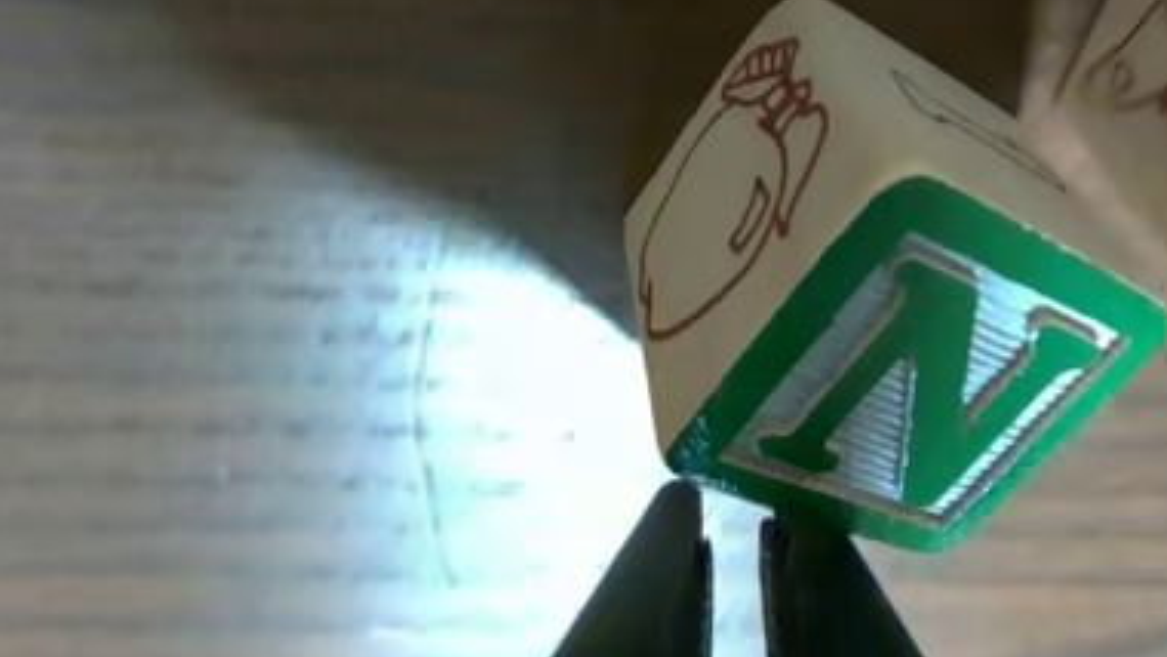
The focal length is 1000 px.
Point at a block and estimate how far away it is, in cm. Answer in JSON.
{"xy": [895, 323], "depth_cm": 7.0}
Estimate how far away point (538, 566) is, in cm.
12.0
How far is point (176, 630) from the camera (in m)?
0.116
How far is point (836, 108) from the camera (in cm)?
7.2
